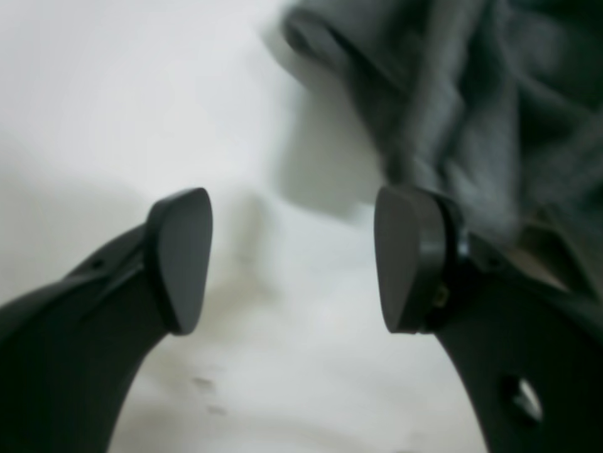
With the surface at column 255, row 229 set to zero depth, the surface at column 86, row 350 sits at -5.3 inches.
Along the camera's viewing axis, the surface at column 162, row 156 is 8.0 inches out.
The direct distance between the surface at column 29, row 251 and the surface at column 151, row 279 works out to 7.0 inches.
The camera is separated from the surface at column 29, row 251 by 8.0 inches.
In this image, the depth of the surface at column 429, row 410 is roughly 7.6 inches.
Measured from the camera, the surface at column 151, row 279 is 3.1 inches away.
